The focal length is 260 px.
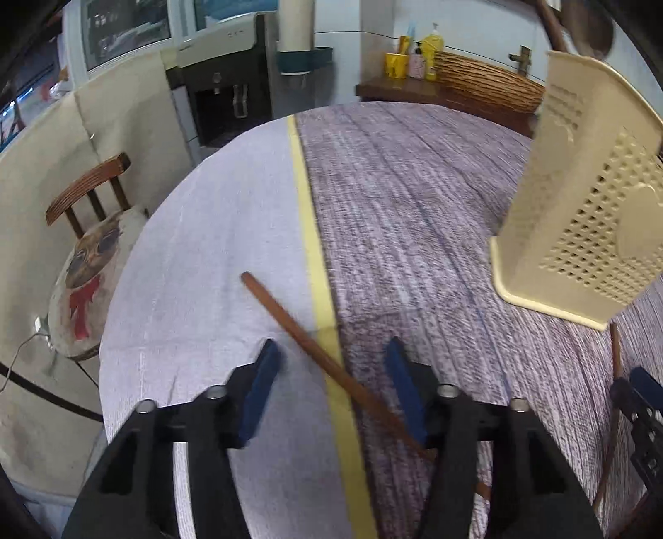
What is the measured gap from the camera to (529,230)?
4.31 inches

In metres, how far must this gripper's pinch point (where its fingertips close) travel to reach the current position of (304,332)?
0.02

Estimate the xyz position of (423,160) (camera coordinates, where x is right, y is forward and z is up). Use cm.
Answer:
(10.0, 24.6, 13.0)

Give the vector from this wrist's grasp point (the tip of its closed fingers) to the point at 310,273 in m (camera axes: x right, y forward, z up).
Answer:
(-0.013, 0.026, 0.038)

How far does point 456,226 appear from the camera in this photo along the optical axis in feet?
0.59

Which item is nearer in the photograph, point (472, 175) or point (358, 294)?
point (358, 294)

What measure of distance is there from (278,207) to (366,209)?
0.229 ft

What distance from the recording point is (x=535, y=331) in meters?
0.12

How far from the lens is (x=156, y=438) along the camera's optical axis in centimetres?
5.1

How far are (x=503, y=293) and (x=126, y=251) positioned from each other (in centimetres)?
50.9

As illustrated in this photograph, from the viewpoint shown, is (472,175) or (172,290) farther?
(472,175)

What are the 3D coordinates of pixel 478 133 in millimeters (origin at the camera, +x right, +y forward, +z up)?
(250, 329, 247)

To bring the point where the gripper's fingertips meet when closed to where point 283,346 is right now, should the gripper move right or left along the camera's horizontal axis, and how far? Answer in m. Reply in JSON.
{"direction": "left", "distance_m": 0.025}

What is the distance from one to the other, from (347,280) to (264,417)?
0.09 metres

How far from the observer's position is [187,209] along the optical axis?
0.671 ft

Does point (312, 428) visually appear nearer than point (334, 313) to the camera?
Yes

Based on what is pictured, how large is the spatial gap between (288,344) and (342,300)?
3.9 centimetres

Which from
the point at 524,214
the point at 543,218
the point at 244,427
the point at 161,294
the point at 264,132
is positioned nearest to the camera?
the point at 244,427

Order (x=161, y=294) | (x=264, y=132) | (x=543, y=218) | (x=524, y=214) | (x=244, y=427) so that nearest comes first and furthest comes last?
(x=244, y=427) < (x=543, y=218) < (x=524, y=214) < (x=161, y=294) < (x=264, y=132)

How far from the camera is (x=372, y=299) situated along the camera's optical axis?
14.3 centimetres

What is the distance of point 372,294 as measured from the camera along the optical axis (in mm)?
145

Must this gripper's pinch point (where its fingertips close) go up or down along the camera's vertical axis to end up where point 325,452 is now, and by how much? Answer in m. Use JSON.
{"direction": "down", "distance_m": 0.043}

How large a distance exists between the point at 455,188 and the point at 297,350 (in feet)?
0.67

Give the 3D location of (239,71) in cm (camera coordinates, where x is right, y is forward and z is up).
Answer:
(-23.5, 45.0, 52.4)

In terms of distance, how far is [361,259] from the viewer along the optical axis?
162 mm

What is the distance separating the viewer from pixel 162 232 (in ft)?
0.61

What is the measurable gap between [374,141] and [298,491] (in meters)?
0.33
